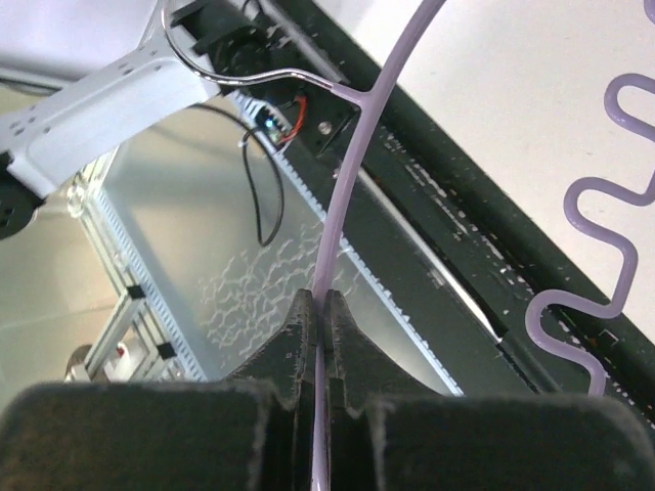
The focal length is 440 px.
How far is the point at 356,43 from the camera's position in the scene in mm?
487

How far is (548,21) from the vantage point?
0.37m

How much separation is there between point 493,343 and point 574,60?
0.26 metres

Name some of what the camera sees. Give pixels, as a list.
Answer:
- purple hanger [365, 99]

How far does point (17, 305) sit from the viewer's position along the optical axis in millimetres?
1440

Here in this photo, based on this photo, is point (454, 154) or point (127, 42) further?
point (127, 42)

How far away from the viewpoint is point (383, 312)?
48.7cm

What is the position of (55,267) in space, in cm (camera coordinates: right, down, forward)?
(-94.6, 7.7, 152.2)

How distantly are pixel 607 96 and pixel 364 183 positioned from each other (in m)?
0.23

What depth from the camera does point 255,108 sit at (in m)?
0.58

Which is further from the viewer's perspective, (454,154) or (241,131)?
(241,131)

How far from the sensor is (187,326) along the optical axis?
2.302 ft

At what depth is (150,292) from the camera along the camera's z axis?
76.1cm

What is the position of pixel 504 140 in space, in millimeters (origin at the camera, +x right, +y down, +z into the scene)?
(160, -95, 400)

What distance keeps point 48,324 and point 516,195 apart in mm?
1620

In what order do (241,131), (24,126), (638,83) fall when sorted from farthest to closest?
(241,131)
(24,126)
(638,83)

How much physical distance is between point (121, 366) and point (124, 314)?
0.13 meters

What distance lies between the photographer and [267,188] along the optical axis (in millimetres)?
579
